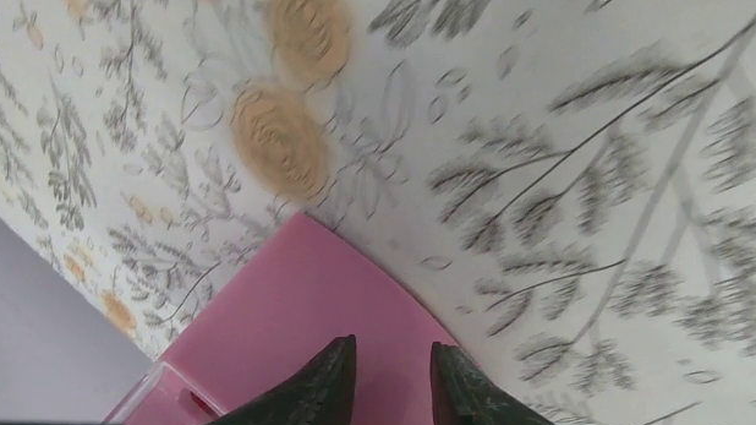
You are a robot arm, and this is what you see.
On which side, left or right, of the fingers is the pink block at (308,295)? left
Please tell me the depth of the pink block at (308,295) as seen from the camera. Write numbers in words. sixteen centimetres
